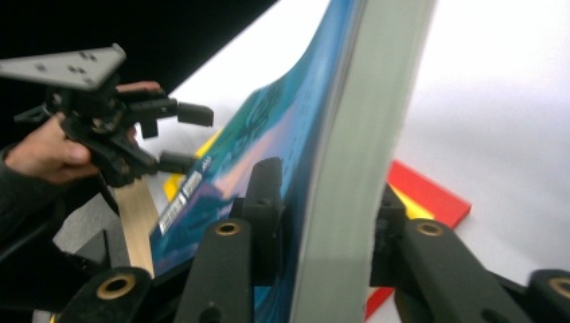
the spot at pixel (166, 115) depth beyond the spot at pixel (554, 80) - 0.10 metres.
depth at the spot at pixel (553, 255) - 0.16 metres.
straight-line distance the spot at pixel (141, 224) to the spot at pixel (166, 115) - 0.14 metres.
